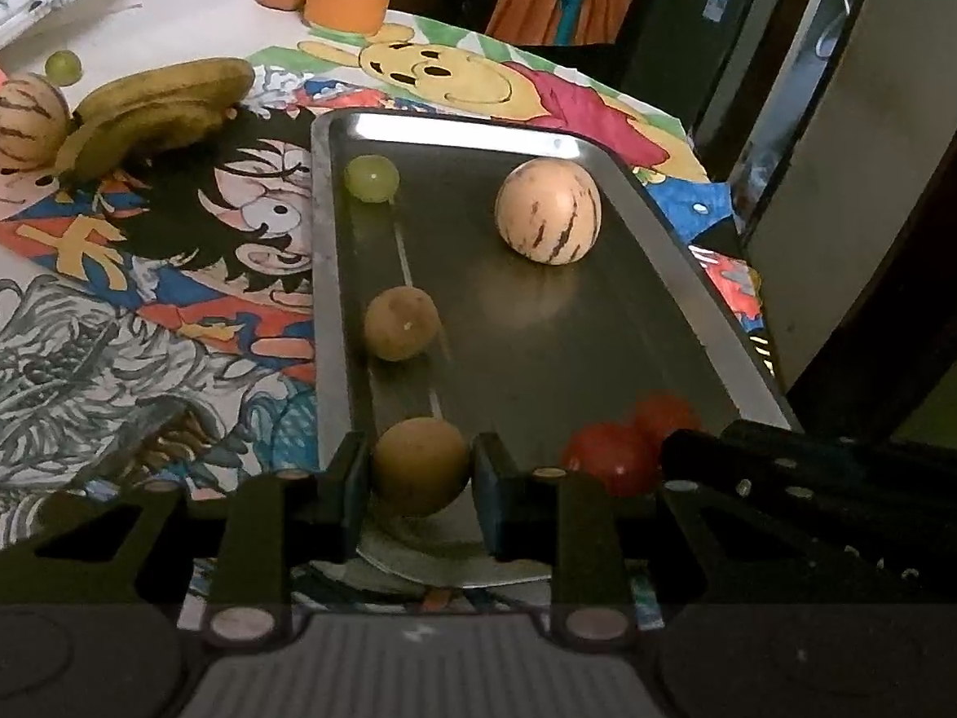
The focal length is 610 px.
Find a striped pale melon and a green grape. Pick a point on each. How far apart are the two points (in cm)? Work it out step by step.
Striped pale melon: at (547, 212), depth ≈ 27.9 cm
Green grape: at (372, 178), depth ≈ 30.3 cm
Offset in the image plane ≈ 8.7 cm
Depth offset = 30.3 - 27.9 = 2.4 cm
Distance = sqrt(offset in the image plane^2 + depth offset^2) = sqrt(8.7^2 + 2.4^2) = 9.0 cm
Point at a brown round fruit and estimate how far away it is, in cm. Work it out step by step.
Position in the image: (403, 322)
Edge pixels: (363, 335), (437, 312)
Apparent size = sqrt((437 - 363)^2 + (335 - 312)^2) = 77 px
Real size ≈ 2.8 cm
Depth = focal length * real size / apparent size = 610 * 2.8 / 77 = 22.2 cm
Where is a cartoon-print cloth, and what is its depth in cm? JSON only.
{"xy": [7, 324], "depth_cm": 18.6}
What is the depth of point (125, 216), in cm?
25.6
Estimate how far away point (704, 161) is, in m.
2.306
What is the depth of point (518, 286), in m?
0.286
